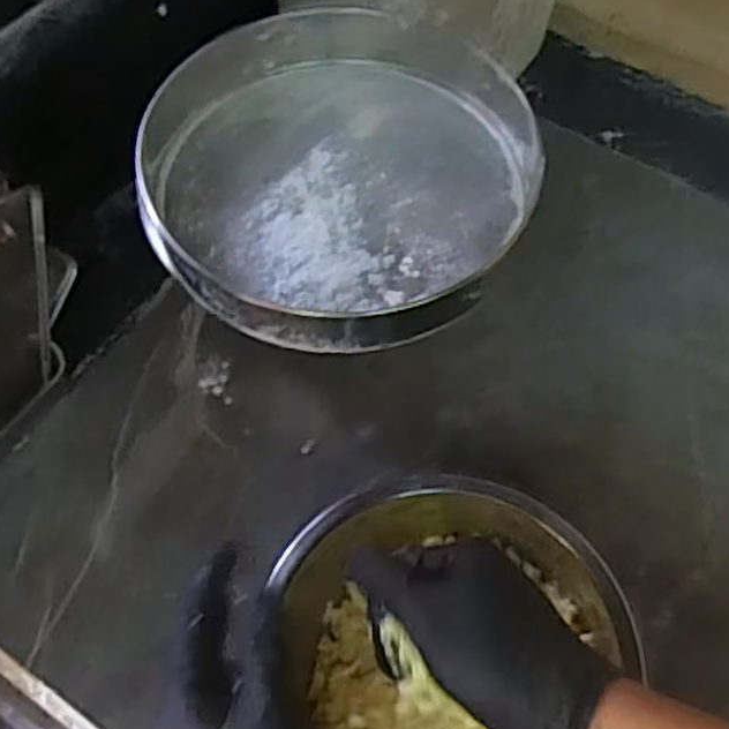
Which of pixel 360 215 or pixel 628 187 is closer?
pixel 360 215

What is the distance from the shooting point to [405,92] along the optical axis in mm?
597

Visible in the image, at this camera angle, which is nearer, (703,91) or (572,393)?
(572,393)

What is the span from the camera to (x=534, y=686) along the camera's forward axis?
1.153 feet

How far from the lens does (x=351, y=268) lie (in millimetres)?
530

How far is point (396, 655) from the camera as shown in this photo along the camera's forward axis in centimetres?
40.3

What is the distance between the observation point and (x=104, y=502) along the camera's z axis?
58.1cm

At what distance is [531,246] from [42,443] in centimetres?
40.1

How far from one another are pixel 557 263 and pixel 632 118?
218mm

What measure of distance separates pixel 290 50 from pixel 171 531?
13.59 inches

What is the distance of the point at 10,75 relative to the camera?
0.585 m

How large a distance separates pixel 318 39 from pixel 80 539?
1.253 ft

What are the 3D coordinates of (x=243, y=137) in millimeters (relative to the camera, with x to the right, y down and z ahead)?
(-83, -156, 579)

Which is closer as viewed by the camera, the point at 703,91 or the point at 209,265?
the point at 209,265

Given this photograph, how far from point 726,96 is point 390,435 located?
0.455 metres

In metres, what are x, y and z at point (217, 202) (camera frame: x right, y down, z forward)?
(-0.097, -0.107, 0.556)

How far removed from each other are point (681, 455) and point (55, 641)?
443 mm

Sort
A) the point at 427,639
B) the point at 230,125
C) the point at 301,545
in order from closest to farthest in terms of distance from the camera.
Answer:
the point at 427,639
the point at 301,545
the point at 230,125

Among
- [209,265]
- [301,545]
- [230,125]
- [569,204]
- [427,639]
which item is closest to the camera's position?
[427,639]

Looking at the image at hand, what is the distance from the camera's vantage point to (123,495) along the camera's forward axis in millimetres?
584

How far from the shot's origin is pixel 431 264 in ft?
1.744

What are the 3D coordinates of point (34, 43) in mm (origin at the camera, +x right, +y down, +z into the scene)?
(-231, -225, 591)

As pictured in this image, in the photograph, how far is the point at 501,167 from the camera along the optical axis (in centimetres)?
57.0
